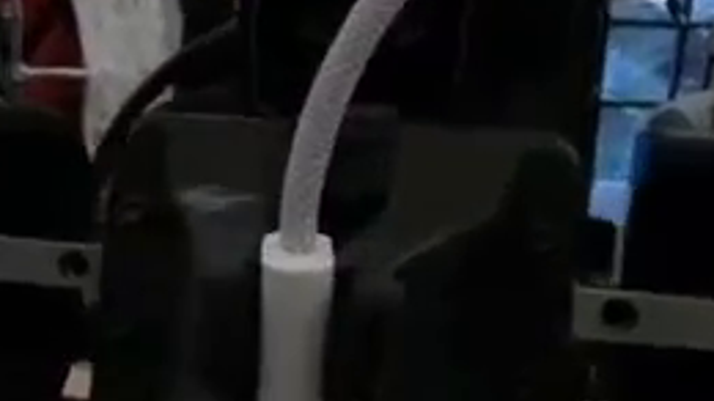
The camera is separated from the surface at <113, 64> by 212 cm.
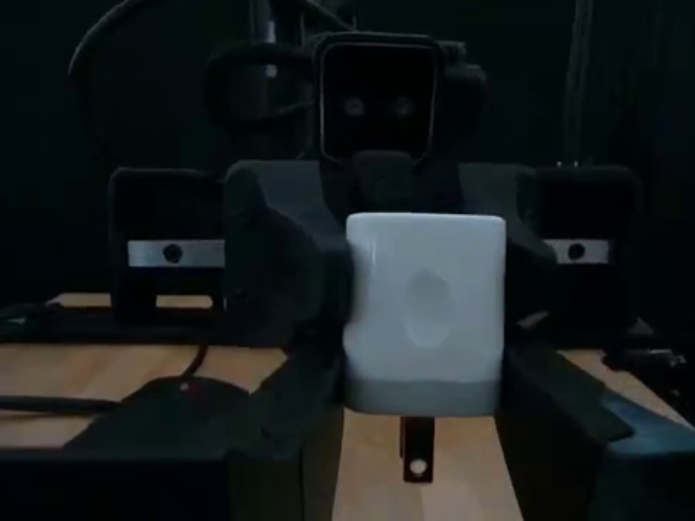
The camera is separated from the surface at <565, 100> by 99 cm.
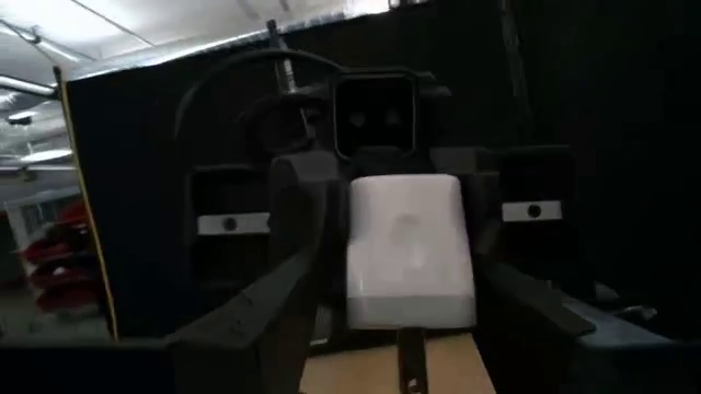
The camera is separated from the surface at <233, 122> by 113 cm.
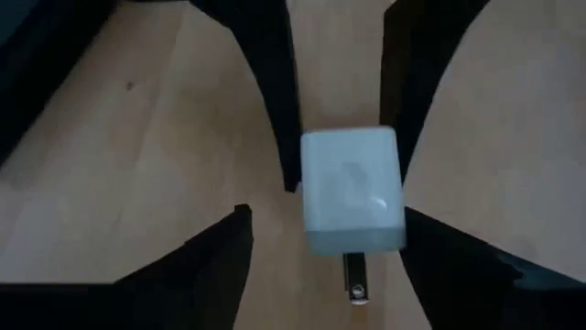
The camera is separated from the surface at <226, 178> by 16 cm.
